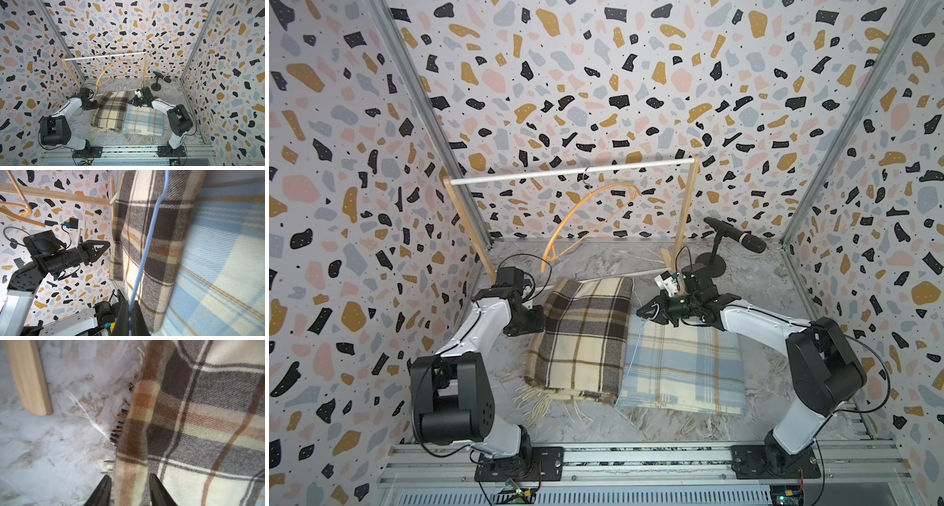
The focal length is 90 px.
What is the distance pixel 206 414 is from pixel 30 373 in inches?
9.42

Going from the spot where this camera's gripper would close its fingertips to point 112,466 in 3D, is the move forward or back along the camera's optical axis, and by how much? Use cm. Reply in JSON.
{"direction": "forward", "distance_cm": 7.2}

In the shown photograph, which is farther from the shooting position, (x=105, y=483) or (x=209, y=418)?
(x=209, y=418)

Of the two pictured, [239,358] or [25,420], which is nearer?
[239,358]

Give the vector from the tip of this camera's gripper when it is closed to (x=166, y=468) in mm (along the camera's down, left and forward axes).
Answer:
(9, -55, 46)

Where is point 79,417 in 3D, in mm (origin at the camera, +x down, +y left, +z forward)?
(-14, 81, 148)

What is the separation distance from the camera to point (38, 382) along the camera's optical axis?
0.13 m

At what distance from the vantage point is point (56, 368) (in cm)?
13.4

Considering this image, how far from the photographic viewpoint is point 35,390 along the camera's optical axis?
126mm

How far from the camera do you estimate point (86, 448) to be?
0.519ft

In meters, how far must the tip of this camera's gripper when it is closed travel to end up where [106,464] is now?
0.08

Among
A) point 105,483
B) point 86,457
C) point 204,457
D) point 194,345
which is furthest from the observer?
point 86,457

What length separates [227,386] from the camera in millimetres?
116

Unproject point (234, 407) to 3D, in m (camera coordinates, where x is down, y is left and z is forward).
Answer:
(-0.023, -0.133, 0.119)

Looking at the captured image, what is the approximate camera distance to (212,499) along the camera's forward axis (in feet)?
0.48

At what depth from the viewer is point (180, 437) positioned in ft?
0.44

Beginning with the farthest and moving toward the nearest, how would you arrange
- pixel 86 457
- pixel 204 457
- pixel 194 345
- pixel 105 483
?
pixel 86 457
pixel 204 457
pixel 194 345
pixel 105 483

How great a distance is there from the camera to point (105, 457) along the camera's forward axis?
163mm

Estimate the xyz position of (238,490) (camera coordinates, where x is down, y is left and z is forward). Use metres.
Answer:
(0.092, -0.167, 0.143)

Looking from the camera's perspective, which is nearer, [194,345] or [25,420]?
[194,345]

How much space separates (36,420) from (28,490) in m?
0.12

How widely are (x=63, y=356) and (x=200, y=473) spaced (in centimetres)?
25.6

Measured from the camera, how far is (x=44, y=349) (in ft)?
0.42

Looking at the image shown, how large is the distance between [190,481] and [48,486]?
0.775 feet

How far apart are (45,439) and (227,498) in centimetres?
30.3

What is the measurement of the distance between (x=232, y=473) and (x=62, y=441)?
26.7 centimetres

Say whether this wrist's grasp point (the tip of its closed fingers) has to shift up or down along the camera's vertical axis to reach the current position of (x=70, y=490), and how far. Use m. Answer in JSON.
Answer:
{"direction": "down", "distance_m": 0.057}
